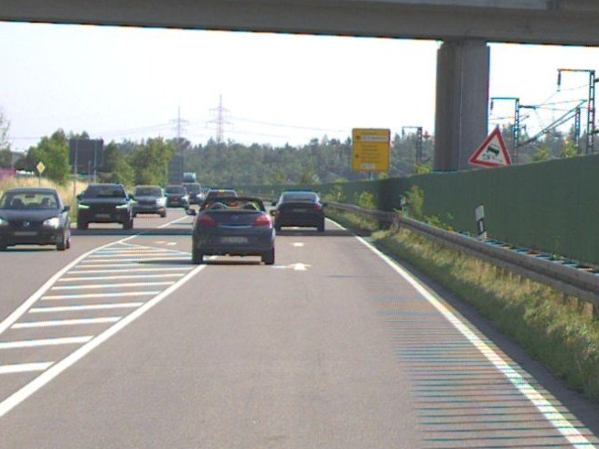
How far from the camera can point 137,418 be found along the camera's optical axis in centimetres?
2095

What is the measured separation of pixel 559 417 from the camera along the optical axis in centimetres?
2137

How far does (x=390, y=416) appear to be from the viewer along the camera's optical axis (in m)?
21.2

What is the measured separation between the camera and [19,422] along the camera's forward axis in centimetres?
2061

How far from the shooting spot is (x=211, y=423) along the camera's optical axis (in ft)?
68.2

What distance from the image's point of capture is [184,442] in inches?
756

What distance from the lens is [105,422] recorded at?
815 inches

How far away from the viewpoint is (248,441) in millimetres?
19317

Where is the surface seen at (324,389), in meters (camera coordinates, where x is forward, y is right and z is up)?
(24.30, 0.19, -1.27)

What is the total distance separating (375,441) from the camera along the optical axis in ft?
63.8

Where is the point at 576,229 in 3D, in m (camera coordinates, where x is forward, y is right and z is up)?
(40.26, 3.57, -0.05)
